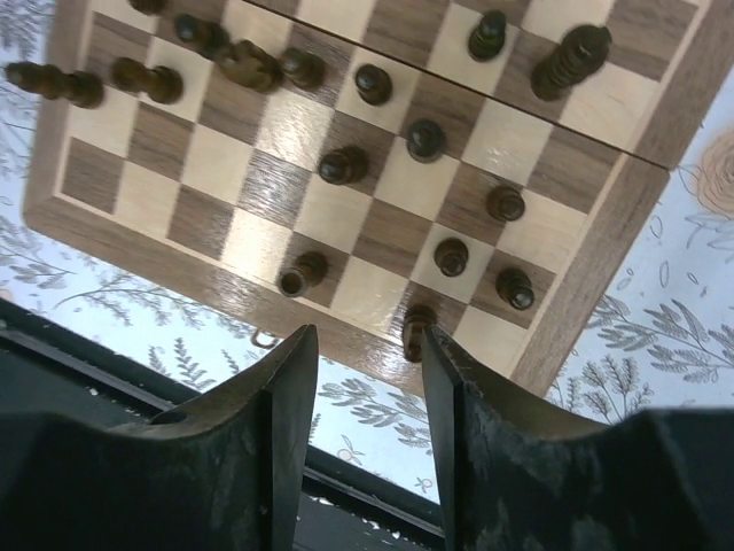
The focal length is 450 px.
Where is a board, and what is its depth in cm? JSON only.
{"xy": [197, 194], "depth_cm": 22.1}
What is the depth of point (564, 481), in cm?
4.9
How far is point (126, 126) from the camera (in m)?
0.218
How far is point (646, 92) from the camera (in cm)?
18.4
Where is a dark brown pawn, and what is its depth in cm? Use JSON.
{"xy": [80, 86], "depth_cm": 20.3}
